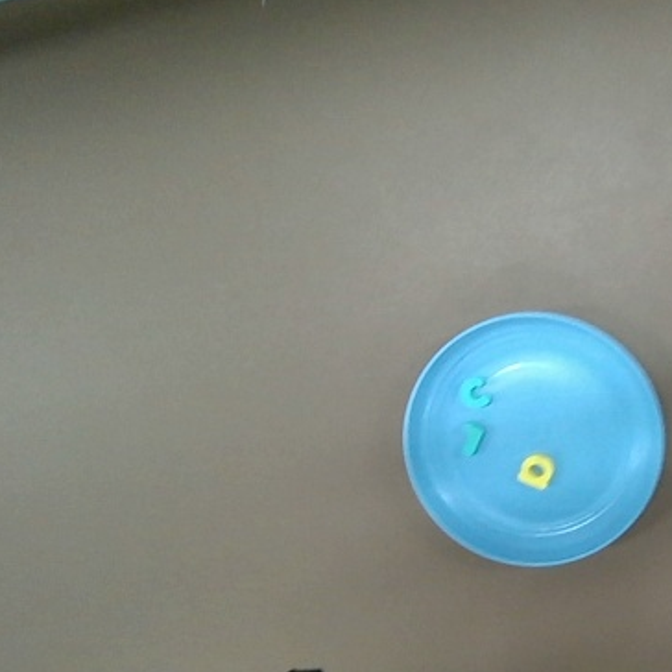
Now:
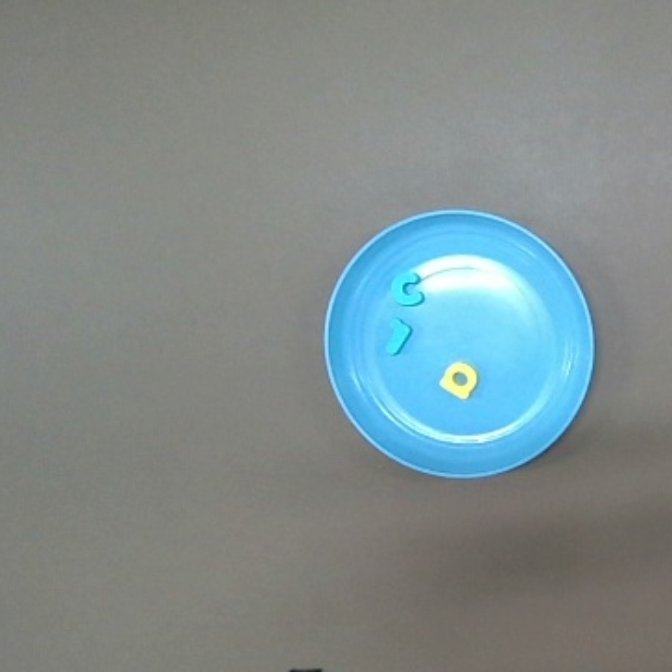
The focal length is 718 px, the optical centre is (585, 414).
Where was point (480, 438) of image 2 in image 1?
[563, 524]
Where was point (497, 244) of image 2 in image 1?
[556, 338]
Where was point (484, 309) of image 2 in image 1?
[551, 401]
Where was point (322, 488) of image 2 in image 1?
[419, 589]
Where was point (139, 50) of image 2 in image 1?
[199, 209]
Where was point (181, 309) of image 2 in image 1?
[267, 440]
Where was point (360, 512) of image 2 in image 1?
[458, 607]
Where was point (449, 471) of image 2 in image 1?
[539, 561]
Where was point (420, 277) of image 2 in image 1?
[485, 380]
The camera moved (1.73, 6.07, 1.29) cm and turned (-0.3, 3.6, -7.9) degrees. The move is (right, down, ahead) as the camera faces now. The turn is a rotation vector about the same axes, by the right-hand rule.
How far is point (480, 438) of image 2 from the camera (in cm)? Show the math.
Match in image 1: (563, 524)
Lens distortion: small
Corrected for the turn = (563, 524) rotated by (0.3, -3.6, 7.9) degrees = (503, 513)
Shift in y = 513 - 438 = 75 px
Pixels from centre = 513 - 414 = 99 px
Depth = (focal length × move down - pixels from centre × move ahead) / shift = (718 × 6.07 - 99 × 1.29) / 75 = (4358.26 - 127.71) / 75 = 4230.55 / 75 = 56.4 cm
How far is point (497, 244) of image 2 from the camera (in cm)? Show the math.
Match in image 1: (556, 338)
Lens distortion: small
Corrected for the turn = (556, 338) rotated by (0.3, -3.6, 7.9) degrees = (522, 327)
Shift in y = 327 - 244 = 83 px
Pixels from centre = 327 - 414 = -87 px
Depth = (focal length × move down - pixels from centre × move ahead) / shift = (718 × 6.07 - (-87) × 1.29) / 83 = (4358.26 - (-112.23)) / 83 = 4470.49 / 83 = 53.9 cm
